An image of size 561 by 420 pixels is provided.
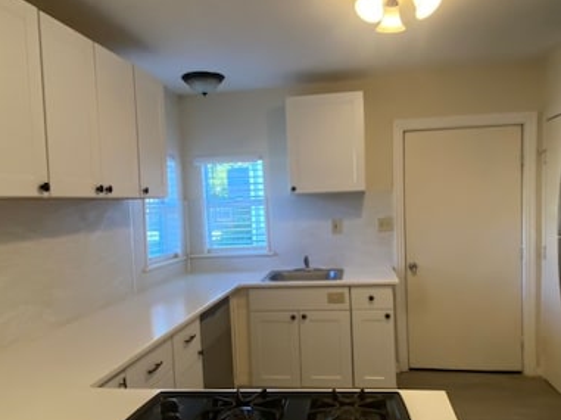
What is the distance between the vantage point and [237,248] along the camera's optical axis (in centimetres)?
382

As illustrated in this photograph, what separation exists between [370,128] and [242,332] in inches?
71.9

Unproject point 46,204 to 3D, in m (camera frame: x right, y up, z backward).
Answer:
(-1.10, 0.02, -2.19)

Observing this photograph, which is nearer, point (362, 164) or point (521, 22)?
point (521, 22)

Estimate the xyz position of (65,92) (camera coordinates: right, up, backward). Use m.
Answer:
(-0.88, 0.48, -1.92)

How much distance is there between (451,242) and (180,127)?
2393mm

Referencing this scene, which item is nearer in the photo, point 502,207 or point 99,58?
point 99,58

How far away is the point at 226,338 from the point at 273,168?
1.43 m

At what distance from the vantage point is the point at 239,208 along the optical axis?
3.82 meters

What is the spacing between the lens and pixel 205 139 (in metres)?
3.82

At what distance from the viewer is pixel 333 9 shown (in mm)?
2235

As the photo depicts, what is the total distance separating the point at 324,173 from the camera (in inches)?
131

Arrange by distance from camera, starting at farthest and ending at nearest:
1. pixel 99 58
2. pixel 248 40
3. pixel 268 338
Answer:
pixel 268 338
pixel 248 40
pixel 99 58

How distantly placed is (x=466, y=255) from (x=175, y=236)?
231 cm

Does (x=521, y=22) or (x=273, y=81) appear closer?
(x=521, y=22)

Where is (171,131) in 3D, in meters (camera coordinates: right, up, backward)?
(-0.86, 0.62, -3.68)

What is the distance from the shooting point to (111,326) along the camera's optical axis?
2174mm

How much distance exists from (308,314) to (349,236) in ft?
2.64

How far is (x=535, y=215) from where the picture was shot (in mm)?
3223

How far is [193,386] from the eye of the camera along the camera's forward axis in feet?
7.71

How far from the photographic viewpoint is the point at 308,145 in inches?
131

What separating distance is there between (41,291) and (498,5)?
2.60 meters

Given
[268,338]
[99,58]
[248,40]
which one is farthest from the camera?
[268,338]
